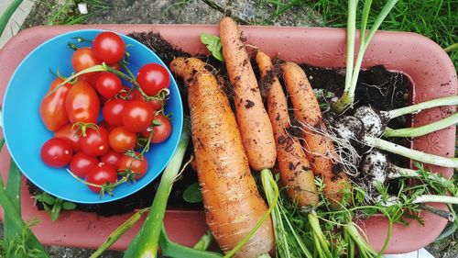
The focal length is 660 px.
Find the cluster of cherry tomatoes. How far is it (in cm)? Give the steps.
Position in the image: (118, 112)
Endpoints: (85, 182), (124, 42)
Span in pixels = √((124 - 85)² + (182 - 42)²) = 145 px
Real span ≈ 13.6 cm
Distance from the camera = focal length · real span / span in pixels = 660 · 13.6 / 145 = 61.9 cm
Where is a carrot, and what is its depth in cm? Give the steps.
Position in the image: (222, 164)
Endpoints: (190, 58), (251, 256)
Span in pixels = √((251 - 190)² + (256 - 58)²) = 207 px
Real span ≈ 20.1 cm
Distance from the camera = focal length · real span / span in pixels = 660 · 20.1 / 207 = 64.1 cm
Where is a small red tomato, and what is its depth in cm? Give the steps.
Position in the image: (55, 106)
Endpoints: (50, 129), (59, 78)
Span in pixels = √((59 - 50)² + (129 - 78)²) = 52 px
Real span ≈ 5.0 cm
Distance from the camera = focal length · real span / span in pixels = 660 · 5.0 / 52 = 63.5 cm
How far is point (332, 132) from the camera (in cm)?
67.6
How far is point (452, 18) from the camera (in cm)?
80.7
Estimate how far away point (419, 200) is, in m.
0.65
